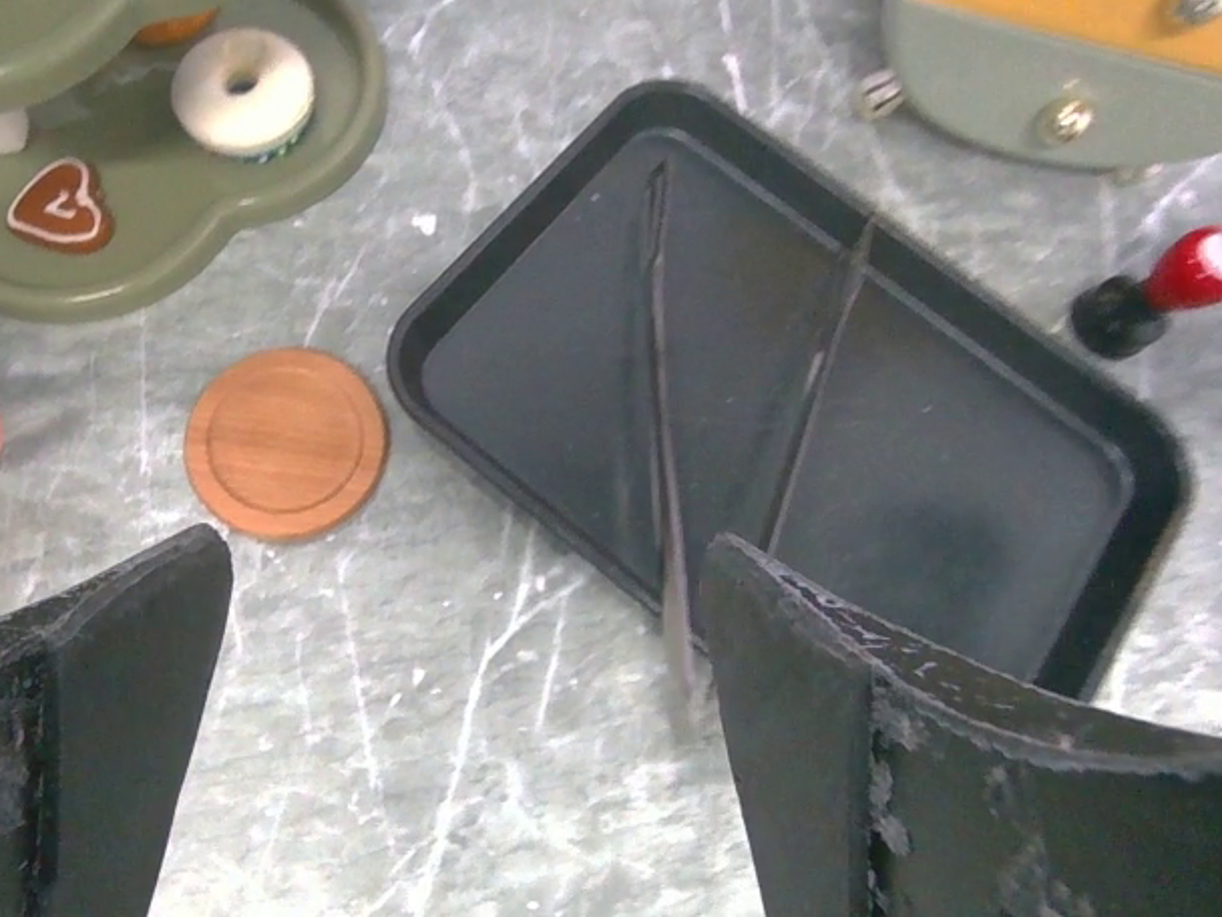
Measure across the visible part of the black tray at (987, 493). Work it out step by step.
Real size ≈ 34.1 cm
Opposite edges: (500, 217), (1107, 660)
Size in pixels = √((1107 − 500)² + (660 − 217)²) = 751 px
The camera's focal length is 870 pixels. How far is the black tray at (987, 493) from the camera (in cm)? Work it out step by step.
Depth = focal length × real size / size in pixels = 870 × 34.1 / 751 = 39.5 cm
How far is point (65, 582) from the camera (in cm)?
37.1
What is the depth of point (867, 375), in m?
0.438
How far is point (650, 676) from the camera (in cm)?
38.2
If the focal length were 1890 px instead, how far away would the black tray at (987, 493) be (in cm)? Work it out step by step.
Depth = focal length × real size / size in pixels = 1890 × 34.1 / 751 = 85.8 cm
